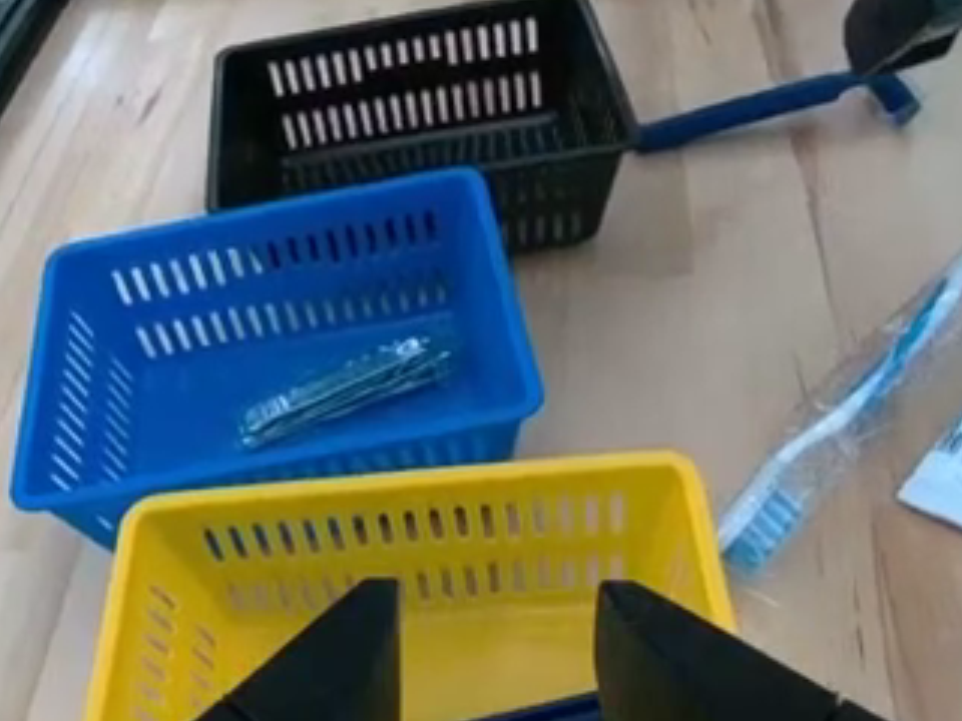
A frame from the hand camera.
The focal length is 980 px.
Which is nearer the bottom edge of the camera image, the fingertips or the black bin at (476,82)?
the fingertips
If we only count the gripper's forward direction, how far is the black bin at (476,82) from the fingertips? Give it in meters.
0.353m
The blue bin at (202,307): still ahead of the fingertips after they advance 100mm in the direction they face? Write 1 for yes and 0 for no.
1
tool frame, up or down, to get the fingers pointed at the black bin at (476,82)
up
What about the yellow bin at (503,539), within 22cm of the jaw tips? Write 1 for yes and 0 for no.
1
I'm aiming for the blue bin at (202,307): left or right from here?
left
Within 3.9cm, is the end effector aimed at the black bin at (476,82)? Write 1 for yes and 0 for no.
0
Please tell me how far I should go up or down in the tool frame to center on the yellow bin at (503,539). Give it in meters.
0.055m down
